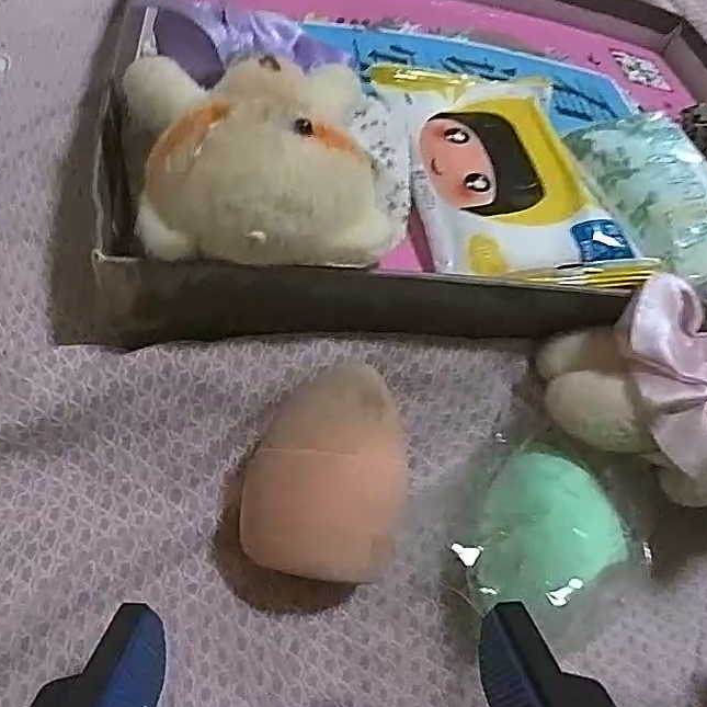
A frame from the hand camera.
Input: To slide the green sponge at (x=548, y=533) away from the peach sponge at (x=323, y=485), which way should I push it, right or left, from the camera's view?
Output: right
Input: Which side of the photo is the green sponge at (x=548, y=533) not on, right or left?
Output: left
